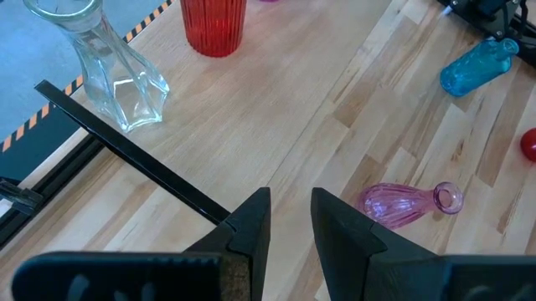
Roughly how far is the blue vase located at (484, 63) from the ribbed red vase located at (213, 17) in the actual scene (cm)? It's about 44.6 centimeters.
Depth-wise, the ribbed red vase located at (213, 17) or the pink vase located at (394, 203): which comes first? The ribbed red vase is closest.
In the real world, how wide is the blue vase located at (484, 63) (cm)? roughly 5.7 centimeters
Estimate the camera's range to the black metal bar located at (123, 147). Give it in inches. It's roughly 8.5 inches from the lens.
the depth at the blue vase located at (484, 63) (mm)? The camera is 436 millimeters from the blue vase located at (484, 63).
